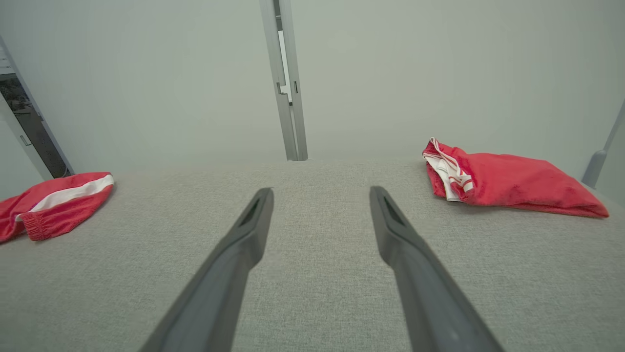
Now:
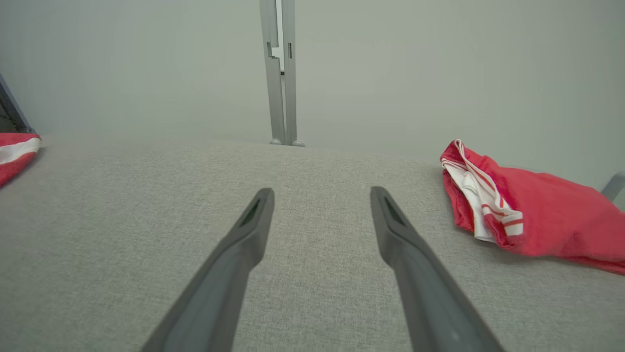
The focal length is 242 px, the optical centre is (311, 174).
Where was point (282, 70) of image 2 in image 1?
[290, 101]
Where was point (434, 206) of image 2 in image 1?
[419, 186]
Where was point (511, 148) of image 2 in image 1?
[494, 143]
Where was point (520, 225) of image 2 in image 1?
[470, 183]
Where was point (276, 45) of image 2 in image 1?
[284, 84]
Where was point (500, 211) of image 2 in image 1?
[459, 178]
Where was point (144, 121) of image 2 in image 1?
[176, 158]
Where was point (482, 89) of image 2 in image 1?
[458, 97]
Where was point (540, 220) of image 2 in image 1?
[491, 182]
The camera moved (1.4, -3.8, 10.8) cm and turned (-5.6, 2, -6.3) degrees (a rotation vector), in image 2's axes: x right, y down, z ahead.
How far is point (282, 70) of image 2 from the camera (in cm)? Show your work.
In image 1: (290, 101)
Lens distortion: small
Without the rotation = (290, 101) rotated by (5.6, -2, 6.3) degrees = (290, 72)
Parallax in x = 290 − 282 = 8 px, too small to triangulate
Depth by eye ≈ 64.1 cm
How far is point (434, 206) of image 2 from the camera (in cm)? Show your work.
In image 1: (419, 186)
Lens distortion: small
Without the rotation = (419, 186) rotated by (5.6, -2, 6.3) degrees = (408, 173)
Parallax in y = 173 − 206 = -33 px
Pixels from centre = 173 − 174 = -1 px
Depth = (focal length × move down − pixels from centre × move ahead) ÷ parallax = (242 × (-3.8) − (-1) × 10.8) ÷ (-33) = (-919.6 − (-10.8)) ÷ (-33) = -908.8 ÷ (-33) = 27.5 cm
